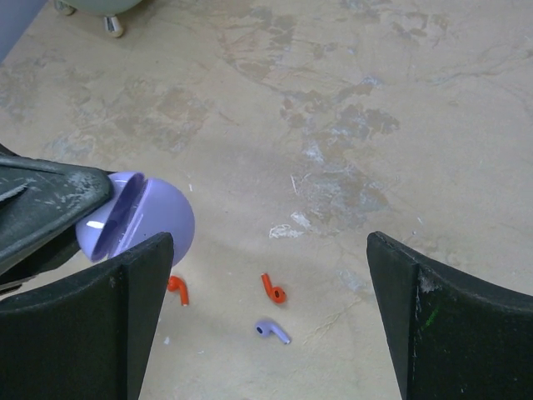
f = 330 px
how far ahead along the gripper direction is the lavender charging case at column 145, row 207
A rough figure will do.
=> 0.01 m
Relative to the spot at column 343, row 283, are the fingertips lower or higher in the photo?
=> higher
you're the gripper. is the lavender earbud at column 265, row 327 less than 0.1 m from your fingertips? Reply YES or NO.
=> NO
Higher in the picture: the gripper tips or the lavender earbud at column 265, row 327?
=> the gripper tips
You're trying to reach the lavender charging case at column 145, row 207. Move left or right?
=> left
